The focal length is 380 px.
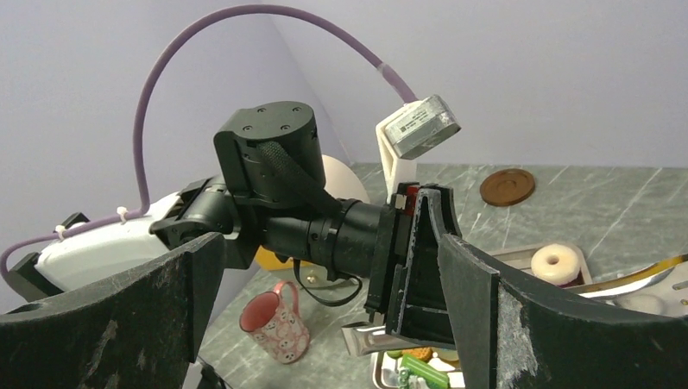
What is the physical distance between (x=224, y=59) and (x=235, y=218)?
0.753 metres

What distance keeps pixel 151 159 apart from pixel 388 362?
0.646 m

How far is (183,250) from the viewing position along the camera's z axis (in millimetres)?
117

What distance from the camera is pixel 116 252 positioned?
34.4 centimetres

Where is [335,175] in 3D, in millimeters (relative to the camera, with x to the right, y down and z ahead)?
(-18, -38, 759)

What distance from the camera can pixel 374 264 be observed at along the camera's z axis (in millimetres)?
251

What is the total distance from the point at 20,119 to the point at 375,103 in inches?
29.78

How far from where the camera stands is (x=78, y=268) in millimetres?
369

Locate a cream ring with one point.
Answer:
(554, 261)

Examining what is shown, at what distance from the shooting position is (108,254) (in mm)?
348

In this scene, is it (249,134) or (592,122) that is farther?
(592,122)

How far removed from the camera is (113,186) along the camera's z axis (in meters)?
0.775

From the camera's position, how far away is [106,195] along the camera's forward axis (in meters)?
0.766

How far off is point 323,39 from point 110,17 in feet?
1.545

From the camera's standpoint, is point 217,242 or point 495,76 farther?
point 495,76

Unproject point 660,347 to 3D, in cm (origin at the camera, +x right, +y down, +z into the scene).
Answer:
(4.0, 1.9, 4.7)

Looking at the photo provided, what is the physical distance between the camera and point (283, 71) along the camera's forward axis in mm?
1051

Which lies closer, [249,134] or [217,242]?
[217,242]
